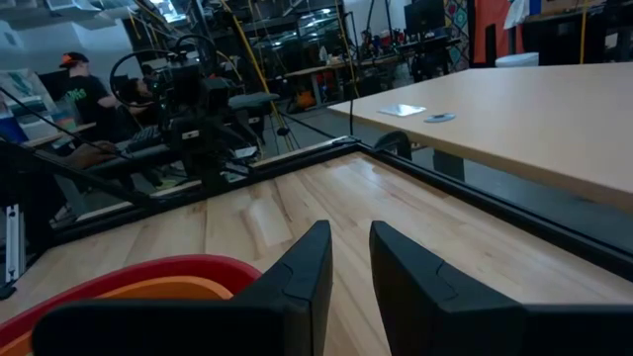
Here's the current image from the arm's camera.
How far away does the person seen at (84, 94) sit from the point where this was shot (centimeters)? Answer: 309.5 cm
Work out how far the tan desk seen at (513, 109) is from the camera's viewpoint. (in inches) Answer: 29.1 in
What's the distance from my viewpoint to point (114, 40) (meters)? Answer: 4.195 m
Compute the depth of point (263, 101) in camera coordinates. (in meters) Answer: 1.244 m
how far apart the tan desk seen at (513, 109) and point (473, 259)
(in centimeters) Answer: 53.6 cm
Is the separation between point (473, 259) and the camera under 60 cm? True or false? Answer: true
